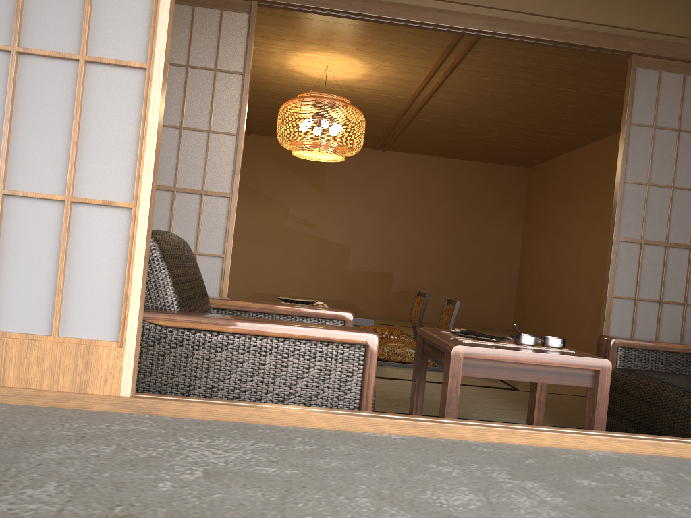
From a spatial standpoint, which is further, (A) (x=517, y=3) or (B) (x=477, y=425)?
(A) (x=517, y=3)

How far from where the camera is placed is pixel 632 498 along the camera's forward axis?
3.31 ft

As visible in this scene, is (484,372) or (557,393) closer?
(484,372)

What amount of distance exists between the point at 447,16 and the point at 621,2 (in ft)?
3.10

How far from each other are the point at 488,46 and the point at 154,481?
14.6 feet

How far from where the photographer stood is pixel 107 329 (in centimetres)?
277

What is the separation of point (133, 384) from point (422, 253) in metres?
7.92

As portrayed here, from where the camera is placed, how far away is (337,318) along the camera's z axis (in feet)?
8.22

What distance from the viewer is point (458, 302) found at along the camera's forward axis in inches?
178

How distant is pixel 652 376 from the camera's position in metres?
2.36

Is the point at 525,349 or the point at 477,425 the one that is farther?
the point at 525,349

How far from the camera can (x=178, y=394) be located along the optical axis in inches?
67.6

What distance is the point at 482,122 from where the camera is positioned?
22.2 feet

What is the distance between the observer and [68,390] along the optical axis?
121cm

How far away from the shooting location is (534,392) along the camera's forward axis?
2442 mm

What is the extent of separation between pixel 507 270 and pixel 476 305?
72cm

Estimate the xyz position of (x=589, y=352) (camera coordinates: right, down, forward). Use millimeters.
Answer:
(2745, 917, 6732)

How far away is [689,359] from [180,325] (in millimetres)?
2207

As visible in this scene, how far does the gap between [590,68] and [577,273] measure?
3.04 m

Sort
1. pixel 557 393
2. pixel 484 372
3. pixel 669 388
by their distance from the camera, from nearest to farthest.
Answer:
pixel 484 372, pixel 669 388, pixel 557 393

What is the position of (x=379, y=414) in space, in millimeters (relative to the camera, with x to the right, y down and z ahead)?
(73, 310, 1290)

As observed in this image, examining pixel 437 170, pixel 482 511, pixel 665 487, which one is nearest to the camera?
pixel 482 511

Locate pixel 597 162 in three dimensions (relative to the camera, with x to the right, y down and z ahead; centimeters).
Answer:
(295, -126, 700)
